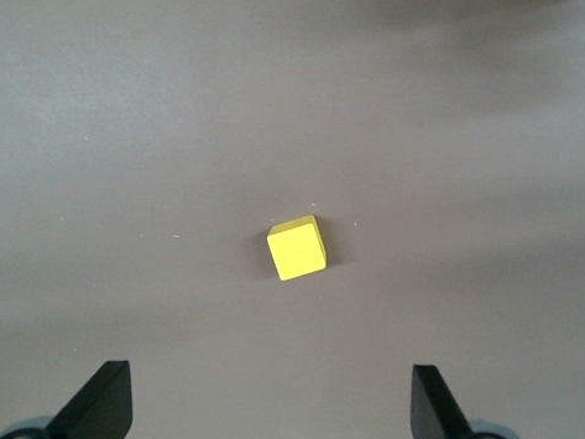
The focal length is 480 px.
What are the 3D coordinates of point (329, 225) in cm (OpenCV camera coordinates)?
(4.1, 0.7, 52.9)

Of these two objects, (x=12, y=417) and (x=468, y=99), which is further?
(x=12, y=417)

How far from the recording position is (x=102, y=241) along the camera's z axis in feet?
1.799

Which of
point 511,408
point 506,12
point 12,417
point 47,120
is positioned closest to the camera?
point 506,12

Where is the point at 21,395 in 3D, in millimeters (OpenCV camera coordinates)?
(-328, 213, 594)

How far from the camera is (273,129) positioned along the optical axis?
511 mm

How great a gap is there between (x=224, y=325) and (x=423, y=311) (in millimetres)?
228

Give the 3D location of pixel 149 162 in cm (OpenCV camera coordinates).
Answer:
(-15.7, -6.3, 52.7)

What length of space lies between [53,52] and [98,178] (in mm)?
141

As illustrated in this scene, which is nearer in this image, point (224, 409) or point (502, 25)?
point (502, 25)

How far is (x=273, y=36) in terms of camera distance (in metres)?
0.492

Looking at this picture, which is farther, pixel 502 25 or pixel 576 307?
pixel 576 307

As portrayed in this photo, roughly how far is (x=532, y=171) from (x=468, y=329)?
0.625ft

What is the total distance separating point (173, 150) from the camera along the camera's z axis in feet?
1.714

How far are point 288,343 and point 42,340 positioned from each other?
292mm

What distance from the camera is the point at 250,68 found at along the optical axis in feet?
1.640

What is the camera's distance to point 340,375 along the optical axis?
1.849ft

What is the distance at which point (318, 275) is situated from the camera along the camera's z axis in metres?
0.541

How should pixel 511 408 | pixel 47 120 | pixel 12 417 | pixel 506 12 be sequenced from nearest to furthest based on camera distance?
pixel 506 12 → pixel 47 120 → pixel 511 408 → pixel 12 417

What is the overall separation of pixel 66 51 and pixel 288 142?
0.256 meters

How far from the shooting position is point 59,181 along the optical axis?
21.15 inches

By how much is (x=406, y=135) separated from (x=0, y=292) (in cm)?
49.8

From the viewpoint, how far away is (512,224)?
516mm
